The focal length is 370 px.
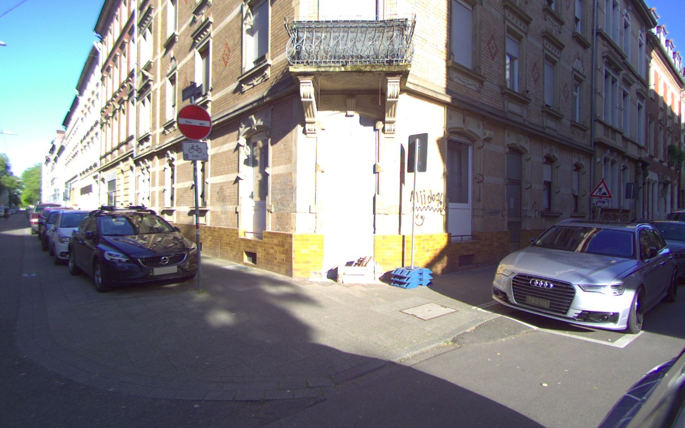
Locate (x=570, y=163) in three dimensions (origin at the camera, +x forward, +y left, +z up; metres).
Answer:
(14.17, -8.63, 1.84)

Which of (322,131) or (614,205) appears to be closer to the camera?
(322,131)

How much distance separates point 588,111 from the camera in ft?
50.6

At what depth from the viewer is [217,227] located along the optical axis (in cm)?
1118

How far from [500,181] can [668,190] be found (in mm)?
24286

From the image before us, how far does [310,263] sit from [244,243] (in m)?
2.68

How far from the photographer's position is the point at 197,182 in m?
13.0

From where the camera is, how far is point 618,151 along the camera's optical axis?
1758cm

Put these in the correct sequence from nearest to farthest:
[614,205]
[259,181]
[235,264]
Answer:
[235,264]
[259,181]
[614,205]

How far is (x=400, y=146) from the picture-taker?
26.0ft

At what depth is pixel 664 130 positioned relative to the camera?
26.1 meters

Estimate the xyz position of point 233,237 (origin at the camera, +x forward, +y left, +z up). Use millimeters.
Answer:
(10328, 3052, -624)

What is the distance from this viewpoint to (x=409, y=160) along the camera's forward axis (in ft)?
25.1

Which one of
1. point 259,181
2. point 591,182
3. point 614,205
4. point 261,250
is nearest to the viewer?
point 261,250

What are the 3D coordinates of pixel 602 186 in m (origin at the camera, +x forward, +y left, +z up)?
(15.29, -10.58, 1.08)

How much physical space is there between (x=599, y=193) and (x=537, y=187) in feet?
17.0

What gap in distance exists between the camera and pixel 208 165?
11.9 m

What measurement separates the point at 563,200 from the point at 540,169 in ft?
7.75

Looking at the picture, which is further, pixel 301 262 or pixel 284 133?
pixel 284 133

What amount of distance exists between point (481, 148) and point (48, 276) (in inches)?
435

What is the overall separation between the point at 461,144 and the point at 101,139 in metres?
29.5

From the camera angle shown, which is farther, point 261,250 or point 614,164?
point 614,164

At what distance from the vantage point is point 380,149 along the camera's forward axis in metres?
7.91
